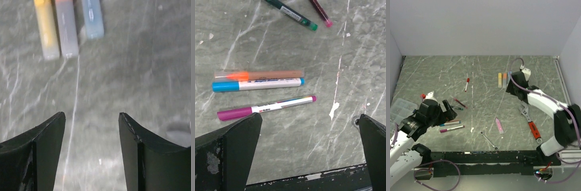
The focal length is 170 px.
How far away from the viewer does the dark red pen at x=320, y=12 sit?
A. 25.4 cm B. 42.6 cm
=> A
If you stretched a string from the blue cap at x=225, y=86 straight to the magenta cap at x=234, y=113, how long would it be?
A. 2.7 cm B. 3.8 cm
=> B
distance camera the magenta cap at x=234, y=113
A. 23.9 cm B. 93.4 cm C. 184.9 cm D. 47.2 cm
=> A
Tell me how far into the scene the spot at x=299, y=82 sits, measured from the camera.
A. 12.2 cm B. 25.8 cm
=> B
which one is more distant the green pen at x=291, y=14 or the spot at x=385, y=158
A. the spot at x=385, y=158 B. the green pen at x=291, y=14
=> B
